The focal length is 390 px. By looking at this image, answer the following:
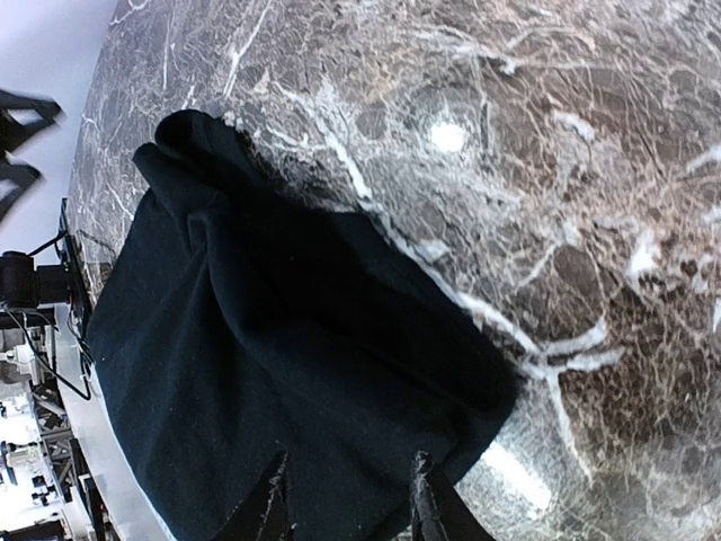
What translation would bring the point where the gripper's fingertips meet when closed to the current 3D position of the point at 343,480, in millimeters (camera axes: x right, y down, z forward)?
(-3, 33, 48)

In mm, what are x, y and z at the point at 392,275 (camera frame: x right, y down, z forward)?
(16, 2, 142)

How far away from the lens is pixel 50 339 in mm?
806

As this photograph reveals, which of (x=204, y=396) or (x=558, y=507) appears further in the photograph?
(x=204, y=396)

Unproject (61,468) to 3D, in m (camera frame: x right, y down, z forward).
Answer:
(-2.334, 1.588, 2.227)

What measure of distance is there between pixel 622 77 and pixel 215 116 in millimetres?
224

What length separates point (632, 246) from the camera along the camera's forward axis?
95mm

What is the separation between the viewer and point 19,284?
42.0 cm

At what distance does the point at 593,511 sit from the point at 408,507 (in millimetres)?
71

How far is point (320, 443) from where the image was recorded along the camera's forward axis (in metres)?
0.15

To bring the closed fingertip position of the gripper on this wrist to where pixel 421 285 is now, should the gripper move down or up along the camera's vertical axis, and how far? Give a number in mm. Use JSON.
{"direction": "up", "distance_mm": 47}

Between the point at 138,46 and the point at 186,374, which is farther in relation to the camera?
the point at 138,46

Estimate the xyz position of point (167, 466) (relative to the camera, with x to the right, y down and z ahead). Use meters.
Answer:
(-0.100, 0.106, 0.176)

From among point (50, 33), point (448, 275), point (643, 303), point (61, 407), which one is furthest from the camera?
point (61, 407)

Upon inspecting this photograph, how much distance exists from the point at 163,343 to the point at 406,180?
0.14 metres

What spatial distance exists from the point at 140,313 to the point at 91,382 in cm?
38.8

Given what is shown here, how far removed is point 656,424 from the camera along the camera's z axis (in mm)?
89

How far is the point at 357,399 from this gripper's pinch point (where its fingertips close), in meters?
0.04

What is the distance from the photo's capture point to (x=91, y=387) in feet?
1.61

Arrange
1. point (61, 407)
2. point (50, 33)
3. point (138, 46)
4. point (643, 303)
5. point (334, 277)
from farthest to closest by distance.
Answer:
1. point (61, 407)
2. point (50, 33)
3. point (138, 46)
4. point (334, 277)
5. point (643, 303)

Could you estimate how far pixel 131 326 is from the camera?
0.23m

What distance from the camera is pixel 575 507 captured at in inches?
4.10

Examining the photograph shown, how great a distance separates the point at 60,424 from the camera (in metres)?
2.47

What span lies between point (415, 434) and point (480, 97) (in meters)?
0.12

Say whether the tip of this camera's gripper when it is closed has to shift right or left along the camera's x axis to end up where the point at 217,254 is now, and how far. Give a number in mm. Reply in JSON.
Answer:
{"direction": "left", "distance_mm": 54}

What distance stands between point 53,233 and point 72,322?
261 millimetres
